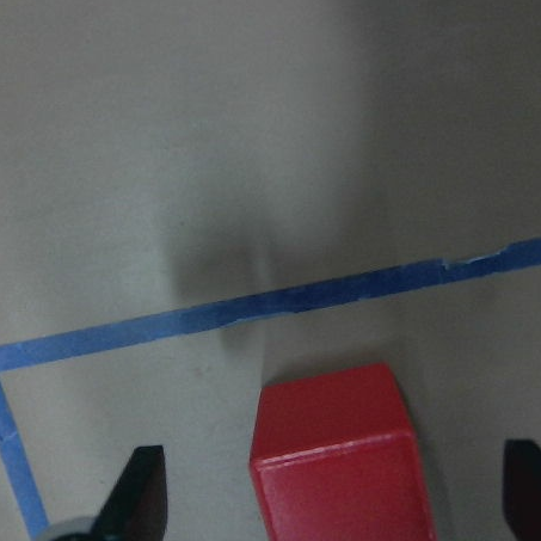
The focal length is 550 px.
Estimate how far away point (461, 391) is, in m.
0.206
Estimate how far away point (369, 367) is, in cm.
20.3
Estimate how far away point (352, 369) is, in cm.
20.3
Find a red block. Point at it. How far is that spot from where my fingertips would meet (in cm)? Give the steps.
Where the fingertips would meet: at (330, 455), depth ≈ 16.0 cm
Red block: at (336, 468), depth ≈ 16.6 cm
Forward = object depth − fingertip depth = 16.6 − 16.0 = 0.6 cm
Right of the fingertips ≈ 0.2 cm
Down from the fingertips ≈ 0.6 cm
Total distance = √(forward² + right² + down²) = √(0.6² + 0.2² + 0.6²) = 0.9 cm
